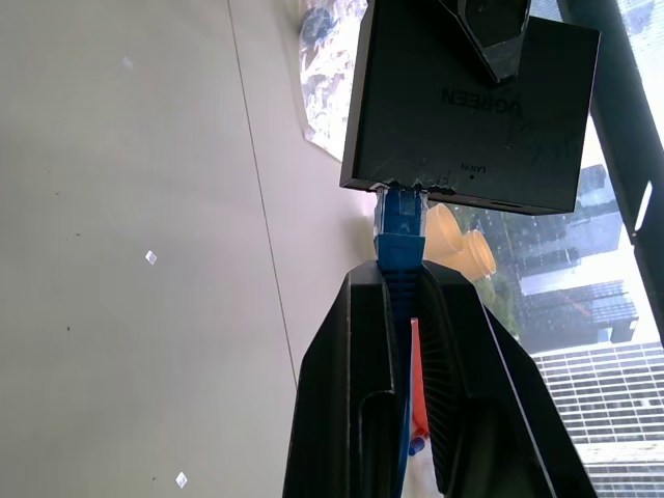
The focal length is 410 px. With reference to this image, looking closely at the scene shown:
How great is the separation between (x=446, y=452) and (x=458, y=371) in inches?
0.61

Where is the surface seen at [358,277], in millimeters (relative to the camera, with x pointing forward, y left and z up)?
(89, -7, -6)

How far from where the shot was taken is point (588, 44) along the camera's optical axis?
0.103m

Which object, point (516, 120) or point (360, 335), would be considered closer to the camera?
point (360, 335)

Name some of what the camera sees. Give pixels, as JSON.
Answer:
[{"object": "blue Ethernet cable", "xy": [398, 223]}]

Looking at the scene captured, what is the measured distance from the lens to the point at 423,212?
0.313ft

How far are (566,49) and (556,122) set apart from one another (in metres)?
0.019

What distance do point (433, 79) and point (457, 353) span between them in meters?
0.063

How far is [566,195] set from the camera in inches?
3.89

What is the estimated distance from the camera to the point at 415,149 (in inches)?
3.68

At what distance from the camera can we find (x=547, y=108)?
0.323 ft

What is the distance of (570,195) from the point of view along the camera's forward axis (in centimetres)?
9.9

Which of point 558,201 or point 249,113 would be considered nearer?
point 558,201

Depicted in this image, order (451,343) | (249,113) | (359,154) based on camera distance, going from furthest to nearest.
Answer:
(249,113) → (359,154) → (451,343)

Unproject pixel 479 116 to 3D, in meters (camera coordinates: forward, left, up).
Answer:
(0.096, -0.036, 0.031)

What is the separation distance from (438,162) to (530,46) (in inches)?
1.44

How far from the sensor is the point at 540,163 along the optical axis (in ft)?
0.323

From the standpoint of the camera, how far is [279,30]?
17.38 inches
